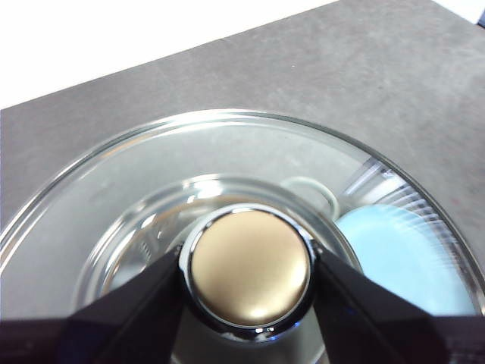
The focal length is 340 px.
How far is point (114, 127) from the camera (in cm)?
56.5
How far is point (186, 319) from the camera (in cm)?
11.4
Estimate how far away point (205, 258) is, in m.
0.101
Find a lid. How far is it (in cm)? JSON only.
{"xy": [54, 255], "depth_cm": 42.5}
